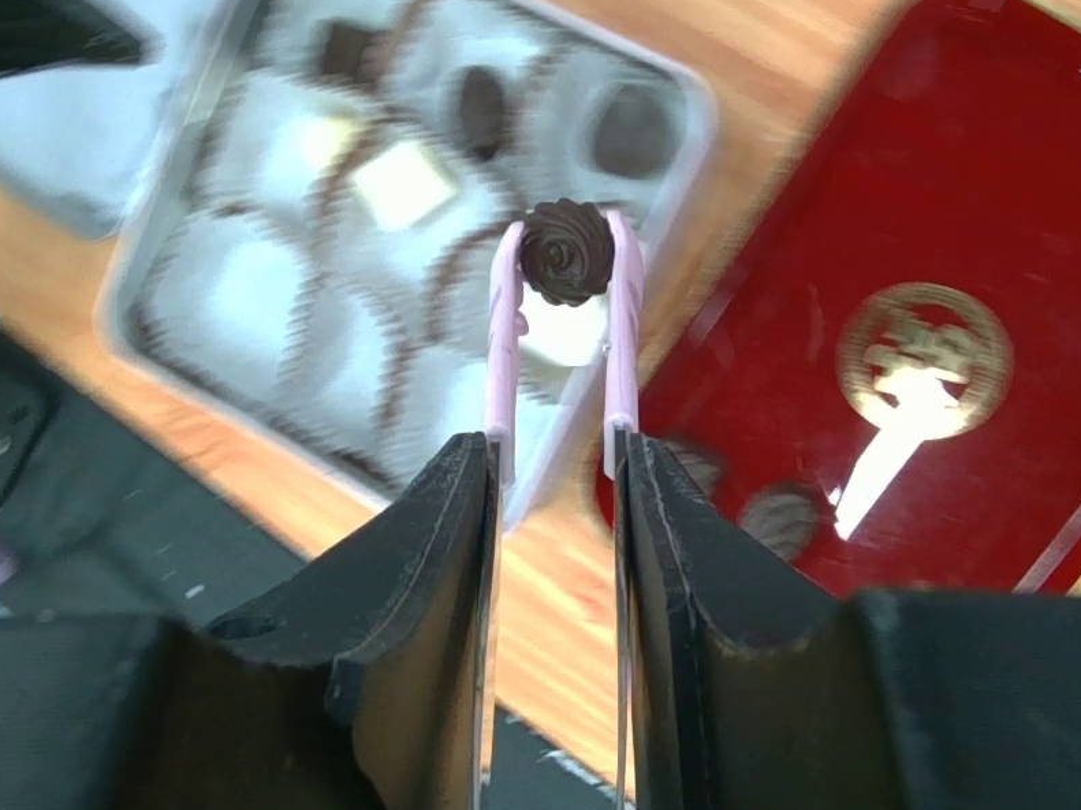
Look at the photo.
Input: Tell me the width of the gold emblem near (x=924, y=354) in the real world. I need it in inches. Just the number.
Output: 2.3
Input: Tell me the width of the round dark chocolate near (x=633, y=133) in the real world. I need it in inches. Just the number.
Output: 1.2
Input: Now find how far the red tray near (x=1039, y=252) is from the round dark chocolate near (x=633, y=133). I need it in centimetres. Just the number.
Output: 15.1
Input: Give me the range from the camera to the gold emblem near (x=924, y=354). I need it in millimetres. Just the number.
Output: 321
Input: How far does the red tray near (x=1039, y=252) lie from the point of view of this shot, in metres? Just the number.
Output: 0.311
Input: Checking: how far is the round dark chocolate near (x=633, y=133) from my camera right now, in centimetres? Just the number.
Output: 32.2
